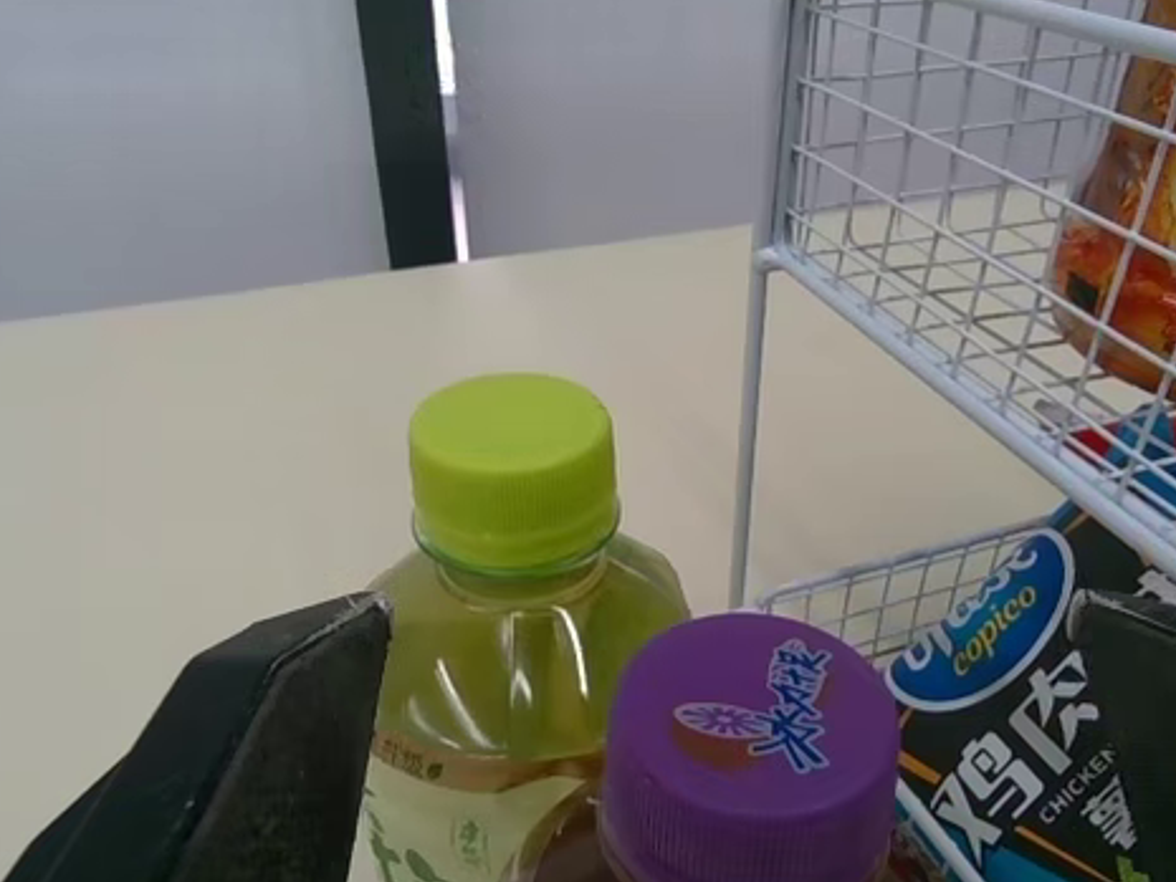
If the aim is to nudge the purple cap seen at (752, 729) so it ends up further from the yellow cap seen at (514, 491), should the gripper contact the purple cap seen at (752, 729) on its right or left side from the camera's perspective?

left

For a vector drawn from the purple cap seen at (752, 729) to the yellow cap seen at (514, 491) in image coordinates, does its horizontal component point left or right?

left

